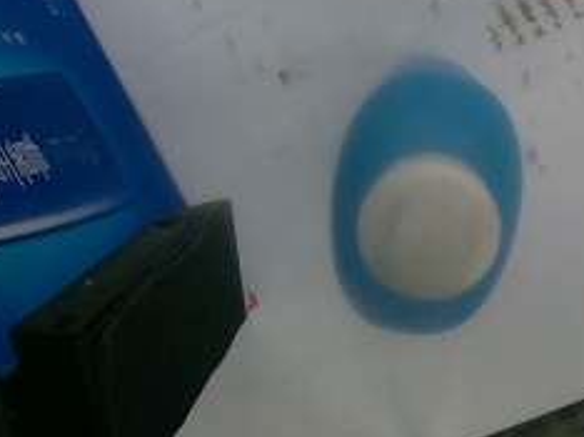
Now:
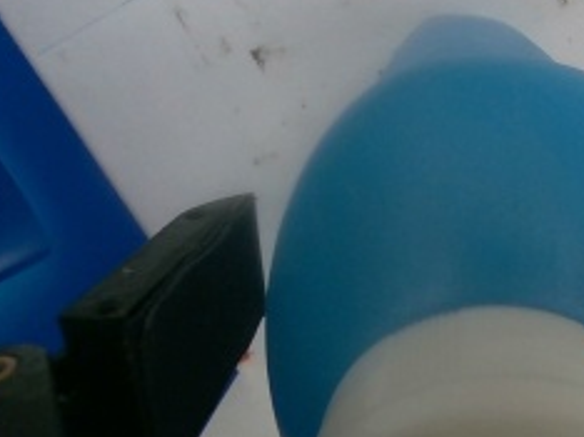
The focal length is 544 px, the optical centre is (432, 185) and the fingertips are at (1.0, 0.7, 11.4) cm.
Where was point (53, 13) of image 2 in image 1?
[137, 39]
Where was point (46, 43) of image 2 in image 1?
[129, 60]
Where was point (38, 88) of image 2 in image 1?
[121, 91]
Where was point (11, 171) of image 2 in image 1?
[110, 145]
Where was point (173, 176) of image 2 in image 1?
[213, 159]
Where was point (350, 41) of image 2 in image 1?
[350, 69]
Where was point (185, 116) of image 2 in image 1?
[226, 116]
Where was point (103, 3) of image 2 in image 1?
[174, 34]
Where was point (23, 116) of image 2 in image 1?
[115, 109]
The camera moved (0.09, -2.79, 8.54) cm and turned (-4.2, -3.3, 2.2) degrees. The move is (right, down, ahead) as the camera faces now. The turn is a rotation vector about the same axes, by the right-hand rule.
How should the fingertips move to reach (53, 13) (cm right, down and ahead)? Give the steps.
Match in image 1: (137, 39)
Lens distortion: small
With the camera's turn undone = (137, 39) rotated by (4.2, 3.3, -2.2) degrees = (165, 11)
Shift in x = 165 − 53 = 112 px
Pixels from centre = 165 − 432 = -267 px
Depth = (focal length × move right − pixels from centre × move ahead) ÷ shift = (544 × 0.09 − (-267) × 8.54) ÷ 112 = (48.96 − (-2280.18)) ÷ 112 = 2329.14 ÷ 112 = 20.8 cm
Right of the camera ≈ -14.7 cm
Down from the camera ≈ -6.6 cm
From the fingertips = (right, down, depth) − fingertips = (-14.7, -6.6, 20.8) − (1.0, 0.7, 11.4) = (-15.7, -7.3, 9.4) cm
Would closing now pinch that exact spot? no
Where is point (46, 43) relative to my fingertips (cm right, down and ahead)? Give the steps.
Match in image 1: (129, 60)
Lens distortion: small
With the camera's turn undone = (129, 60) rotated by (4.2, 3.3, -2.2) degrees = (158, 33)
Shift in x = 158 − 46 = 112 px
Pixels from centre = 158 − 432 = -274 px
Depth = (focal length × move right − pixels from centre × move ahead) ÷ shift = (544 × 0.09 − (-274) × 8.54) ÷ 112 = (48.96 − (-2339.96)) ÷ 112 = 2388.92 ÷ 112 = 21.3 cm
Right of the camera ≈ -15.3 cm
Down from the camera ≈ -5.6 cm
From the fingertips = (right, down, depth) − fingertips = (-15.3, -5.6, 21.3) − (1.0, 0.7, 11.4) = (-16.3, -6.3, 9.9) cm
Would closing now pinch that exact spot? no
